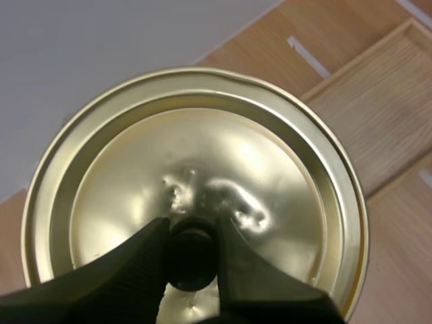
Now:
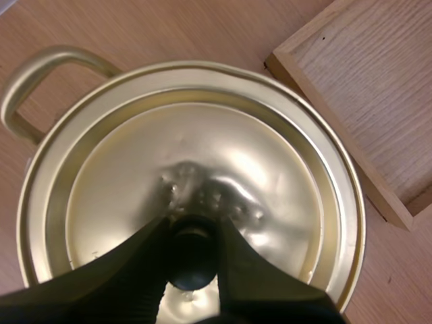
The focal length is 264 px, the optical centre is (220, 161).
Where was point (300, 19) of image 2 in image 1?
hidden
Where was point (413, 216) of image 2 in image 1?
hidden
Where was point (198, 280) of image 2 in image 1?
moved
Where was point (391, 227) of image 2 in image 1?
hidden
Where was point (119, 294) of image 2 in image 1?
on the gripper
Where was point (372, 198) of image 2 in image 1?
hidden
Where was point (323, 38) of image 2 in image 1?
hidden
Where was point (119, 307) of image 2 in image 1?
on the gripper
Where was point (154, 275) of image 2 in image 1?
on the gripper
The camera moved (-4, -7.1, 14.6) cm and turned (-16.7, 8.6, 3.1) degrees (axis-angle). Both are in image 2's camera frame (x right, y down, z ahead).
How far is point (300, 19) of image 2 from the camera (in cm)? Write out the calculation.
In image 1: hidden, so can't triangulate
Depth ≈ 19.6 cm
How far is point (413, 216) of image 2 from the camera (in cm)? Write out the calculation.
In image 1: hidden, so can't triangulate
Depth ≈ 18.5 cm
